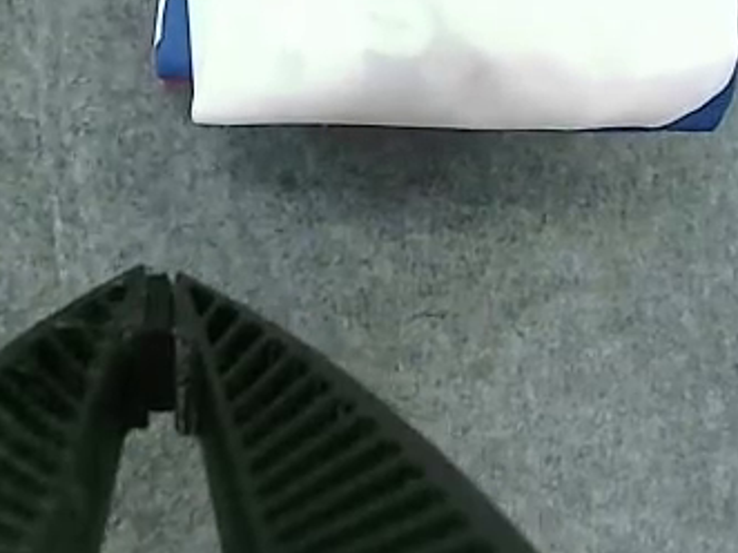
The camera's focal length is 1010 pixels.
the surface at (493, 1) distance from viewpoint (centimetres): 26
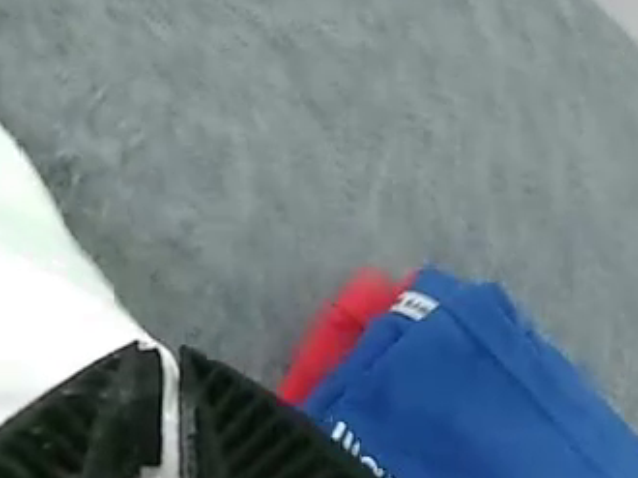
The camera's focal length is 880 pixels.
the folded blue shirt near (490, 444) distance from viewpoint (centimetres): 37
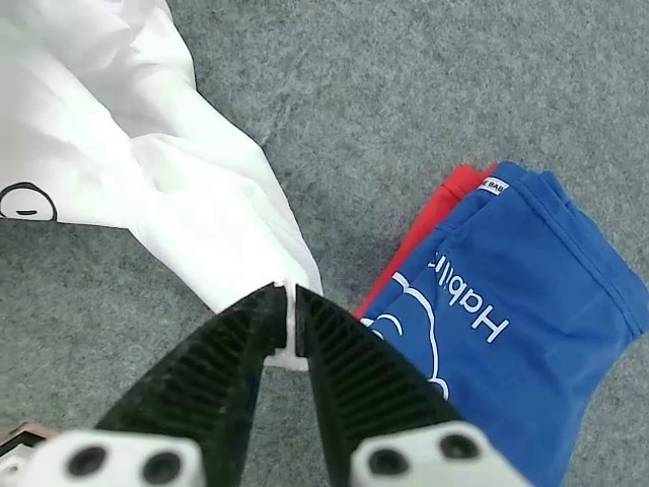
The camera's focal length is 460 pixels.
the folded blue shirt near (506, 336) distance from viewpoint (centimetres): 32
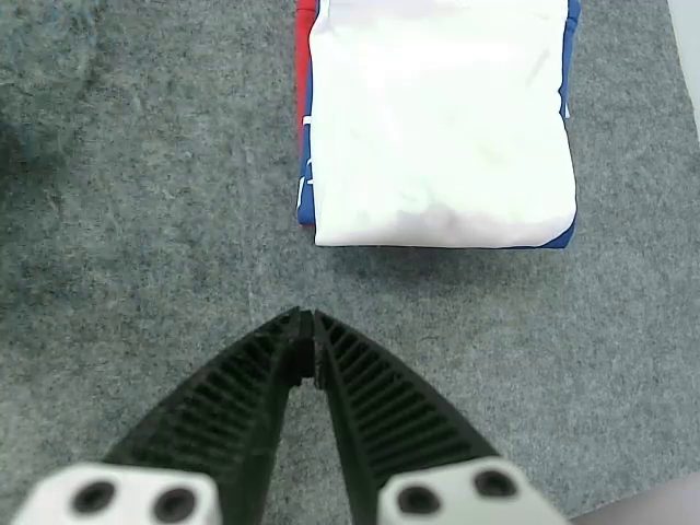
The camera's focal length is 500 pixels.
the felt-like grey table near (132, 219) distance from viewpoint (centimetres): 28
